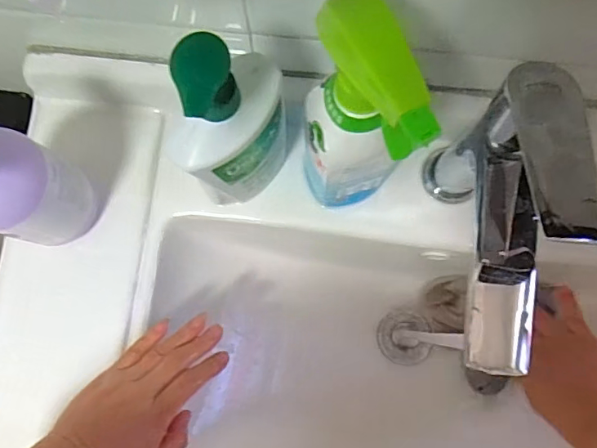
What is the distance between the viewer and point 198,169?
33.0cm

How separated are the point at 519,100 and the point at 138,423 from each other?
356mm

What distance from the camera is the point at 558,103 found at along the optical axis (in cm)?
28.1

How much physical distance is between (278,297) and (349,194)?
0.183 meters

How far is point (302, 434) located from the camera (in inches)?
20.86

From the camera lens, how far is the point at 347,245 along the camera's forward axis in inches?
22.70

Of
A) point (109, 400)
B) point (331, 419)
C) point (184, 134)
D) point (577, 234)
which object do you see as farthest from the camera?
point (331, 419)

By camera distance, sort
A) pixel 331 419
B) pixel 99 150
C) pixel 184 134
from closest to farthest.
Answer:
pixel 184 134
pixel 99 150
pixel 331 419

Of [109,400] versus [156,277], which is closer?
[109,400]

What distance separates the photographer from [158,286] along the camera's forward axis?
46.1 centimetres

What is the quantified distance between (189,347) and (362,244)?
0.244 m

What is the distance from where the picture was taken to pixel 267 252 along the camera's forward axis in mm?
554

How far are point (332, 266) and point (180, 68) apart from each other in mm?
355

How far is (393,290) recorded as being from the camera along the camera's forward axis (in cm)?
57.3

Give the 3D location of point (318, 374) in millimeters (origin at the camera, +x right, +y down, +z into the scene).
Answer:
(21, 168, 551)

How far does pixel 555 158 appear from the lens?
26.4 cm

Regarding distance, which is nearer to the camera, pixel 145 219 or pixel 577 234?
pixel 577 234

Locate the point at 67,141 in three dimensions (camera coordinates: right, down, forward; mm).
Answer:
(-211, -75, 440)

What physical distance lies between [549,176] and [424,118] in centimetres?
7.9

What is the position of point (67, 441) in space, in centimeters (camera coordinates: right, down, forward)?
(-18.3, 17.2, 38.0)

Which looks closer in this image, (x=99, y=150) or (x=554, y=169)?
(x=554, y=169)

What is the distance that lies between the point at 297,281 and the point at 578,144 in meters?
0.349

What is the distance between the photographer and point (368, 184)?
0.417m
